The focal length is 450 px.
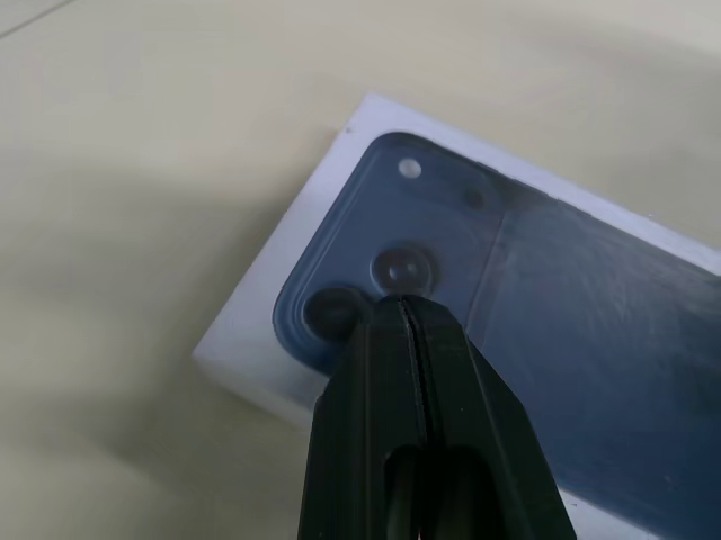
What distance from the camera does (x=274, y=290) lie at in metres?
0.10

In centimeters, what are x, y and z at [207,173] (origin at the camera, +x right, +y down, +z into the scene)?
(-5.0, -3.2, 14.3)

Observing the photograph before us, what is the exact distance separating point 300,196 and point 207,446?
0.06 meters

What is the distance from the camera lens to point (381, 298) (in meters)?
0.10

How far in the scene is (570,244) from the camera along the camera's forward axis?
0.399 feet

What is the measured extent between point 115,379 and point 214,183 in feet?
0.22

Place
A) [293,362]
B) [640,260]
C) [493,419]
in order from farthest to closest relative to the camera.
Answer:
[640,260] → [293,362] → [493,419]

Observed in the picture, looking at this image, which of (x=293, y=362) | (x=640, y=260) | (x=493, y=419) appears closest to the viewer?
(x=493, y=419)

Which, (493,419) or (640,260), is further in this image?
(640,260)

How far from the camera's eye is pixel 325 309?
10.2 cm

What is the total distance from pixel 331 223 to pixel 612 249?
0.260 ft

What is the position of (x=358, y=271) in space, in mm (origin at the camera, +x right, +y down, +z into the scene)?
(-1, 0, 107)

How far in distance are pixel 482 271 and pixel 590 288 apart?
3.1 cm

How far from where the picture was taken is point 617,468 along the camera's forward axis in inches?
3.84

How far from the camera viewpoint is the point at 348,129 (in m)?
0.12

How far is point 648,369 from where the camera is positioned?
112mm

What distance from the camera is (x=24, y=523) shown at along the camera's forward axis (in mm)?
93

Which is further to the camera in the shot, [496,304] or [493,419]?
[496,304]

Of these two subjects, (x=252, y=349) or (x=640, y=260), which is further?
(x=640, y=260)

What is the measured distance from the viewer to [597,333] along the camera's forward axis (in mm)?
113

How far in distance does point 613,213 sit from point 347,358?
99 millimetres

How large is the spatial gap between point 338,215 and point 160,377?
59 mm

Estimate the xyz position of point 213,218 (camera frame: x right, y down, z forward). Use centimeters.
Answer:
(-4.5, -1.6, 13.5)
